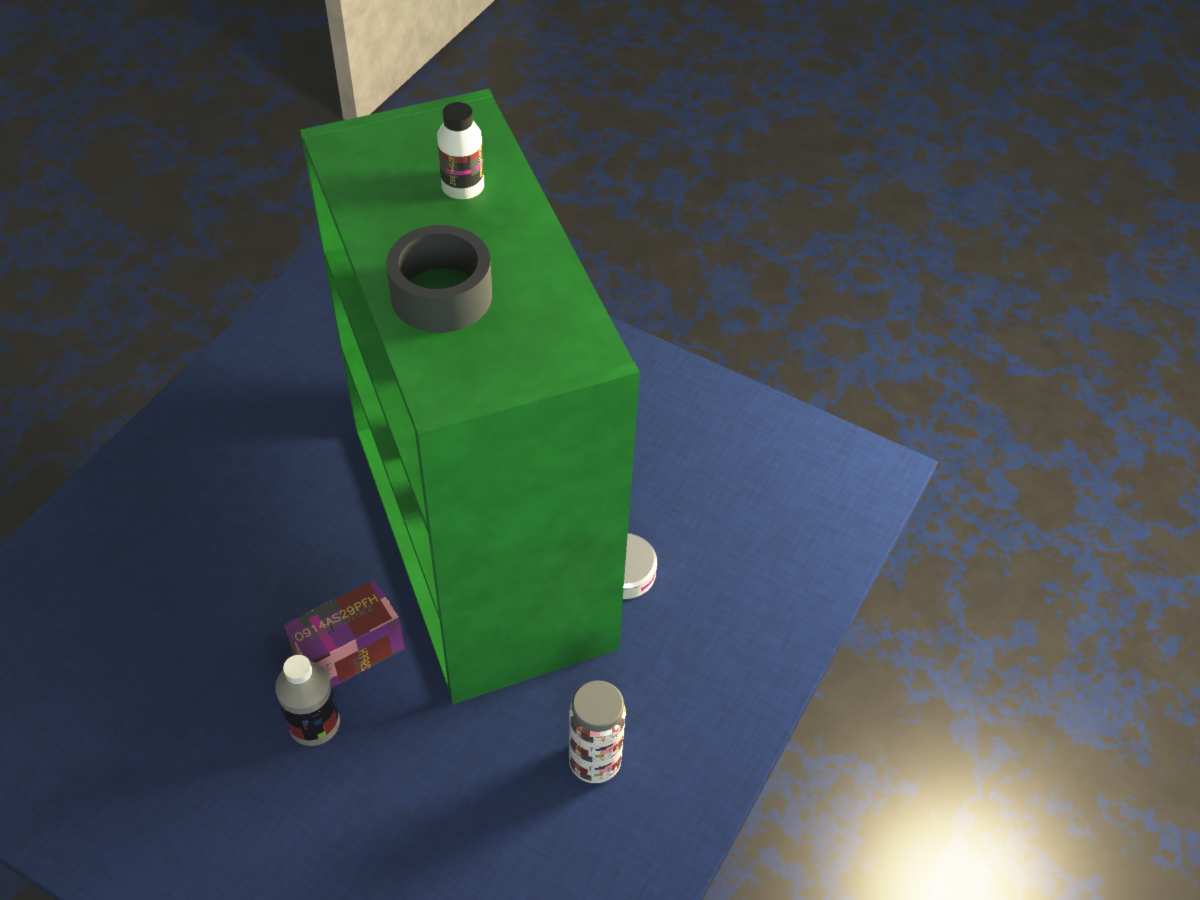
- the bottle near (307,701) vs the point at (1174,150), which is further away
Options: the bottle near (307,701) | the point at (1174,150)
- the point at (1174,150)
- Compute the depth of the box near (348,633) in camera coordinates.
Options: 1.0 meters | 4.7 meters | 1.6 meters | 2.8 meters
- 1.6 meters
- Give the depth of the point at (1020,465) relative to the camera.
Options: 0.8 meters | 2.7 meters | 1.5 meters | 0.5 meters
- 2.7 meters
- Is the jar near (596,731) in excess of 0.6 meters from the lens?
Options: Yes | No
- Yes
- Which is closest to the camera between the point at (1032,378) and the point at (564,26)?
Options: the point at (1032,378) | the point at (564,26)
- the point at (1032,378)
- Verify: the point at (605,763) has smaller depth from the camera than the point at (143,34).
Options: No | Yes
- Yes
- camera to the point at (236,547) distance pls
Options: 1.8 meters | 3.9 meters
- 1.8 meters
